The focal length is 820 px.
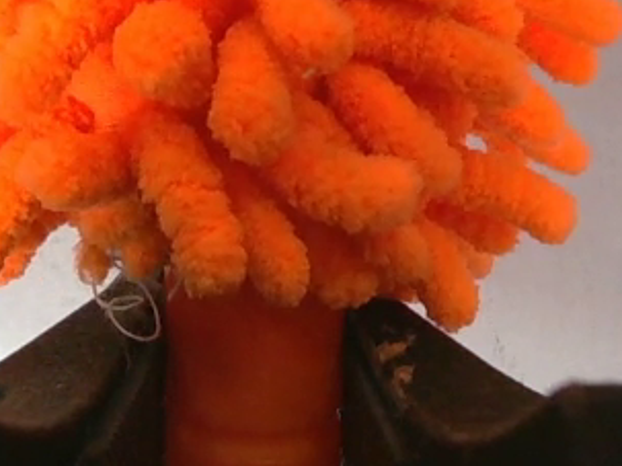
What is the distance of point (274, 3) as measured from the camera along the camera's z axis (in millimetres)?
86

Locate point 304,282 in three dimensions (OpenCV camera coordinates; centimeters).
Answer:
(-0.1, 0.6, 9.6)

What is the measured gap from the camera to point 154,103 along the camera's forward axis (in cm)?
9.1

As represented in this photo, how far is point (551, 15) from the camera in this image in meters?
0.107

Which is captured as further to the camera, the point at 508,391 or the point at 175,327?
the point at 175,327

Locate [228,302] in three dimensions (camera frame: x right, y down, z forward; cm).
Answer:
(-1.0, 0.9, 10.3)

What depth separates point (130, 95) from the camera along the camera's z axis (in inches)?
3.58

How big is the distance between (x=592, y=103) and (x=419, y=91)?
0.912ft

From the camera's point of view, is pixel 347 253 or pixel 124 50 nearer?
pixel 124 50

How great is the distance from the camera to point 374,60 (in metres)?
0.101

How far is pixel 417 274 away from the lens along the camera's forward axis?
107mm

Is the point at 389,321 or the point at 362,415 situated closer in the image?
the point at 362,415

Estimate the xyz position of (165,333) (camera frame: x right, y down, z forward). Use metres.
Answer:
(-0.018, 0.012, 0.102)

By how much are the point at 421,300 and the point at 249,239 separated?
31 mm

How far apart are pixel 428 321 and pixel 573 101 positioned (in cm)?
28.0

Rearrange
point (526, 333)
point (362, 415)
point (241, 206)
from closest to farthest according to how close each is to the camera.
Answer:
1. point (362, 415)
2. point (241, 206)
3. point (526, 333)

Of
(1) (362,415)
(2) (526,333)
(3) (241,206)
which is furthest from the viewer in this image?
(2) (526,333)

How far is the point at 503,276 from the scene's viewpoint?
35.9 cm

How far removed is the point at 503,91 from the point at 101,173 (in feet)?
0.161

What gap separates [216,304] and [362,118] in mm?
30

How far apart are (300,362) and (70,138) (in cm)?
4.1

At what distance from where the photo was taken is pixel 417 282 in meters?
0.109

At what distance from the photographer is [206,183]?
90 millimetres
